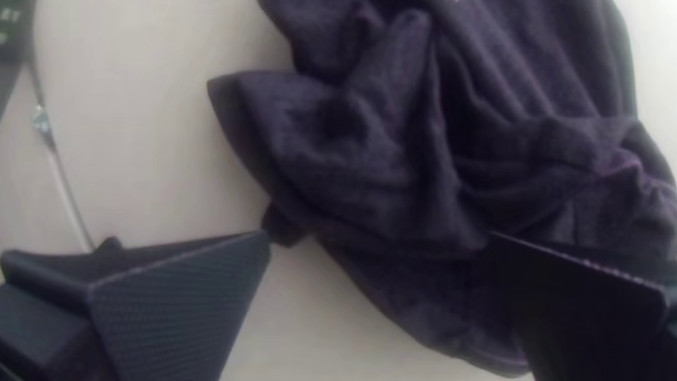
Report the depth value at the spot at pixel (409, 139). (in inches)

4.7 inches, roughly.

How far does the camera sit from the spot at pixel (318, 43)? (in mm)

Depth: 139 millimeters.

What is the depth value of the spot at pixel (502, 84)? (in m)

It's 0.121 meters away.

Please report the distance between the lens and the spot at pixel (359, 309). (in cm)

19.3 centimeters or so.

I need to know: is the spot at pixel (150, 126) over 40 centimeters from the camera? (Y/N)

N

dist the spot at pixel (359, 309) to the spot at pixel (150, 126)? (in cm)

approx 17.4 centimeters

